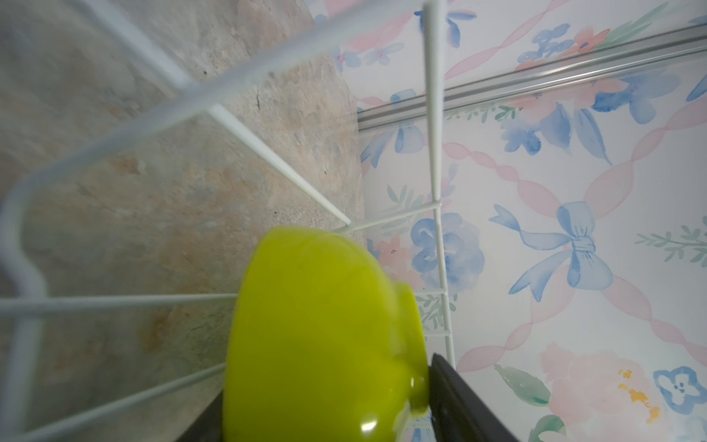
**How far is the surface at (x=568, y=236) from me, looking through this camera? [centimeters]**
43.5

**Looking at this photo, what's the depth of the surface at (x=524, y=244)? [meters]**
0.455

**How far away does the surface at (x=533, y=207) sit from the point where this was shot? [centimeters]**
45.5

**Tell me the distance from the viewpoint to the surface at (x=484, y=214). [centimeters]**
47.8

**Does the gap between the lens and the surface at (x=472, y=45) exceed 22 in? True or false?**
false

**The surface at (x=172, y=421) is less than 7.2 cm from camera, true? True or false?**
false

